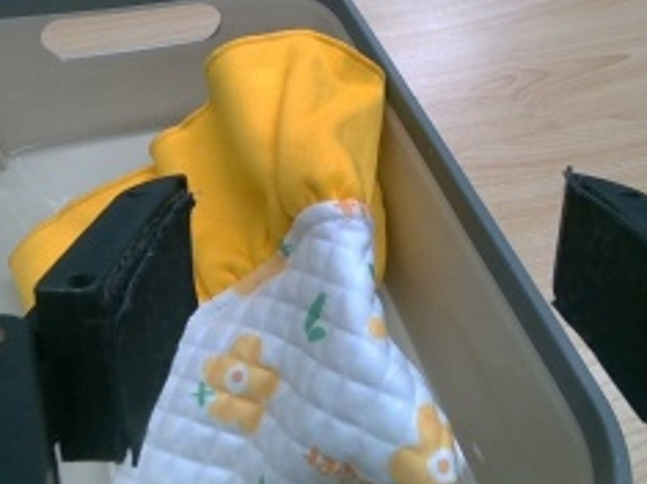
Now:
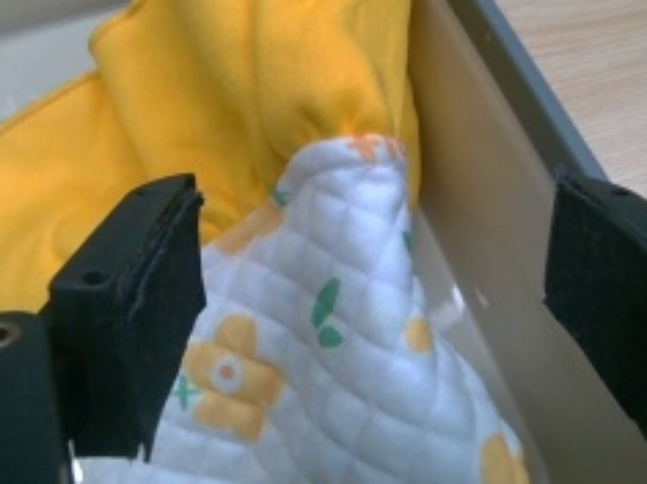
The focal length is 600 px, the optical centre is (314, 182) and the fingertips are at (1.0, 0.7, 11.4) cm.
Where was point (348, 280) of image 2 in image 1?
[331, 293]
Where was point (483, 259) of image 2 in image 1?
[436, 334]
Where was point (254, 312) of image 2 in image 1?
[261, 331]
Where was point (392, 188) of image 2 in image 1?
[363, 235]
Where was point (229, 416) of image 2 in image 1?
[236, 411]
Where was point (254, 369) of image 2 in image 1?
[258, 373]
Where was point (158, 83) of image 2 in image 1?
[200, 175]
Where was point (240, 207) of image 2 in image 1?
[254, 261]
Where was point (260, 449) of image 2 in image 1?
[258, 436]
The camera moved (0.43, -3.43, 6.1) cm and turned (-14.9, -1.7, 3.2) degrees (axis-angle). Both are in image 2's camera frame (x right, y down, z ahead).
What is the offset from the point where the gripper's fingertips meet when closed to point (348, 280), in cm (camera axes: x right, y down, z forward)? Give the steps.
Match in image 1: (331, 293)
Lens distortion: small
With the camera's turn undone = (331, 293) rotated by (14.9, 1.7, -3.2) degrees = (350, 134)
Shift in y = 134 − 280 = -146 px
Pixels from centre = 134 − 182 = -48 px
Depth = (focal length × move down − pixels from centre × move ahead) / shift = (600 × (-3.43) − (-48) × 6.1) / (-146) = (-2058 − (-292.8)) / (-146) = -1765.2 / (-146) = 12.1 cm
Right of the camera = (x − centre x) × depth / focal length = (348 − 314) × 12.1 / 600 = 0.7 cm
Down from the camera = (y − centre y) × depth / focal length = (280 − 182) × 12.1 / 600 = 2.0 cm
From the fingertips = (right, down, depth) − fingertips = (0.7, 2.0, 12.1) − (1.0, 0.7, 11.4) = (-0.3, 1.3, 0.7) cm
Would the fingertips close on that exact spot? maybe
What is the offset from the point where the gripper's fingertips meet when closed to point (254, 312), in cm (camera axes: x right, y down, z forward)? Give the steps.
Match in image 1: (261, 331)
Lens distortion: small
With the camera's turn undone = (261, 331) rotated by (14.9, 1.7, -3.2) degrees = (284, 174)
Shift in y = 174 − 312 = -138 px
Pixels from centre = 174 − 182 = -8 px
Depth = (focal length × move down − pixels from centre × move ahead) / shift = (600 × (-3.43) − (-8) × 6.1) / (-138) = (-2058 − (-48.8)) / (-138) = -2009.2 / (-138) = 14.6 cm
Right of the camera = (x − centre x) × depth / focal length = (254 − 314) × 14.6 / 600 = -1.5 cm
Down from the camera = (y − centre y) × depth / focal length = (312 − 182) × 14.6 / 600 = 3.2 cm
From the fingertips = (right, down, depth) − fingertips = (-1.5, 3.2, 14.6) − (1.0, 0.7, 11.4) = (-2.5, 2.5, 3.2) cm
Would the fingertips close on that exact spot? no
